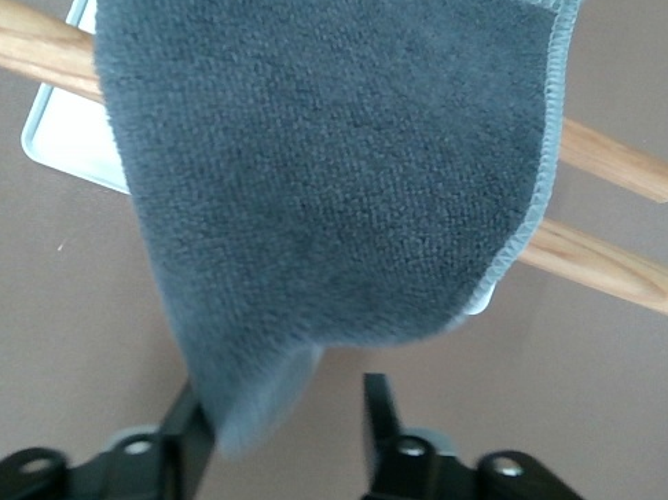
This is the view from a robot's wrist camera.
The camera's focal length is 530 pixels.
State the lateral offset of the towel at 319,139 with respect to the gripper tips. 10mm right.
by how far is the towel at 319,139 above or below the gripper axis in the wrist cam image 79mm up.
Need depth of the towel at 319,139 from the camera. 122mm.
